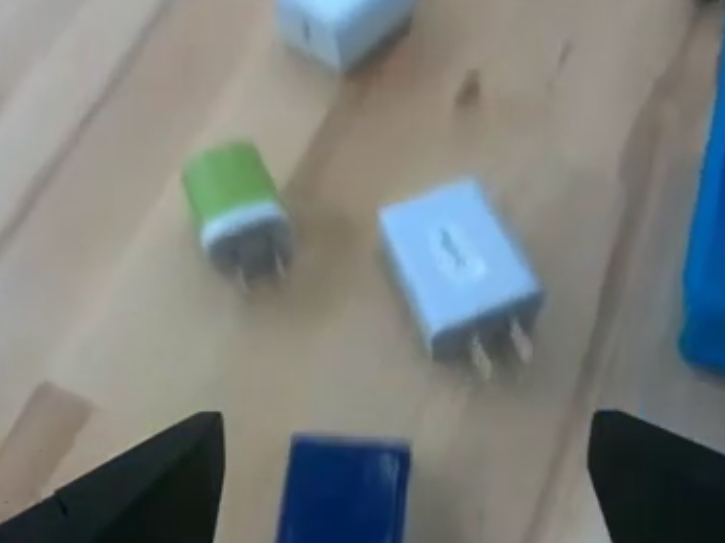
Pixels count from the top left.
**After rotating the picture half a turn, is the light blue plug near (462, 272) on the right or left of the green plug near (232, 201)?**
left

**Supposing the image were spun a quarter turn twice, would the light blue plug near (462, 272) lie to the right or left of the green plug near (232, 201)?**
left

